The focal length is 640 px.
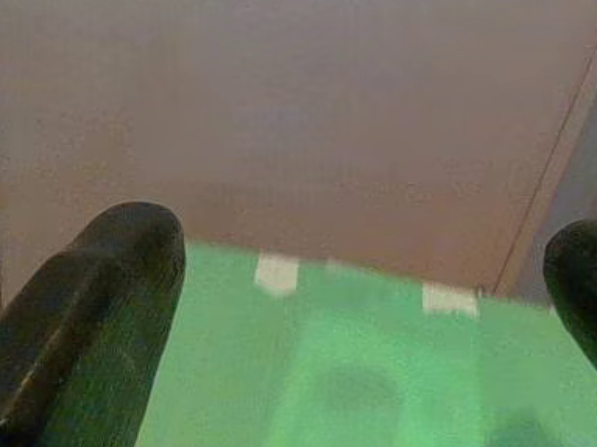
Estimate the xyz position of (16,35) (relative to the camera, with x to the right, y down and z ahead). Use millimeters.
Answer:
(-323, -217, 729)

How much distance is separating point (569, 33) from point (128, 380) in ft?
2.965

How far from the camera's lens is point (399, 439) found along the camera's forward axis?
0.375 meters

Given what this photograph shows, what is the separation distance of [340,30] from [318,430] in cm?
55.1

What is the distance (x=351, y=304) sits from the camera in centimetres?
47.0

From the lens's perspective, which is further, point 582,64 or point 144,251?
point 582,64

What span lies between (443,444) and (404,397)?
38 millimetres

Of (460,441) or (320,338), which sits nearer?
(460,441)

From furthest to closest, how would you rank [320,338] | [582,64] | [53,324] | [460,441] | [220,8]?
[582,64] > [220,8] > [320,338] > [460,441] > [53,324]

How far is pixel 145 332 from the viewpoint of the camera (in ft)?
0.278

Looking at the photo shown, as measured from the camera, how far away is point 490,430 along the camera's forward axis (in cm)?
39.1

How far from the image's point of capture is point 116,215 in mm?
95

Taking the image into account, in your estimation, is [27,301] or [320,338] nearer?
[27,301]

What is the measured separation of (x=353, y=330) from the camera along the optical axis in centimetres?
44.6

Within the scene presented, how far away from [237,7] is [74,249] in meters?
0.716

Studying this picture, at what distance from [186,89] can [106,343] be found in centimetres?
75.5

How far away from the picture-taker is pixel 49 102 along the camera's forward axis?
0.779 meters

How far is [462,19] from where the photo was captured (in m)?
0.802

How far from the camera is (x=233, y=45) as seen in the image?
77.3 cm

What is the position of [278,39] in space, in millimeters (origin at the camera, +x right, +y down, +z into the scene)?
(-25, -229, 778)

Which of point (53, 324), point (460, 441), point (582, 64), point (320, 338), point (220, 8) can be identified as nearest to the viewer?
point (53, 324)

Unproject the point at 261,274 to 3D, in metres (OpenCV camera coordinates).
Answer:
(-0.028, 0.038, 0.482)

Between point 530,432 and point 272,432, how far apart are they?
0.535 feet
